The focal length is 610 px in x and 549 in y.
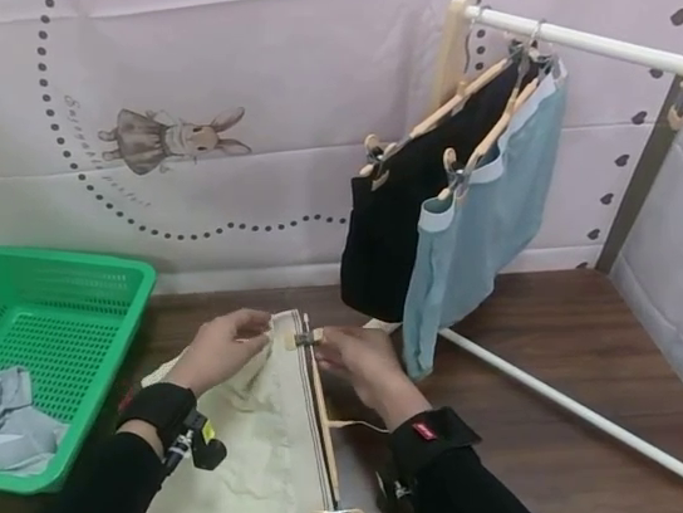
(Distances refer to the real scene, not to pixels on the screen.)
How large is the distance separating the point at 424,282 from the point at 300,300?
1.253 ft

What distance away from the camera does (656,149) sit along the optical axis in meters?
0.818

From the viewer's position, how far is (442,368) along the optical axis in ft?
2.548

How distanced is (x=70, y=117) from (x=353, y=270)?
368 millimetres

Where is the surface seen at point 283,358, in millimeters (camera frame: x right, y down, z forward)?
(-69, 135, 721)

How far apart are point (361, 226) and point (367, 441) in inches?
11.16

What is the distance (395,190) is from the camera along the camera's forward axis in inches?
22.45

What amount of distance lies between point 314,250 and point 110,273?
0.927 ft

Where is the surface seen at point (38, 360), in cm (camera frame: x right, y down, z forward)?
(-39.9, 15.3, 75.5)

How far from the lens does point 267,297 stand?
89.2 centimetres

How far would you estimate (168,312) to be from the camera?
0.839m

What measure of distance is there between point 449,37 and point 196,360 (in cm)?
39.8

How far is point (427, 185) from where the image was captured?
0.603 meters

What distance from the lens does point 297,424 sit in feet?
2.205

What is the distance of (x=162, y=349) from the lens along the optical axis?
0.779 m

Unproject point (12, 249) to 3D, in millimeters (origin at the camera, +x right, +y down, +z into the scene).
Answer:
(-452, -11, 786)

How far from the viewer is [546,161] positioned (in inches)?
28.50
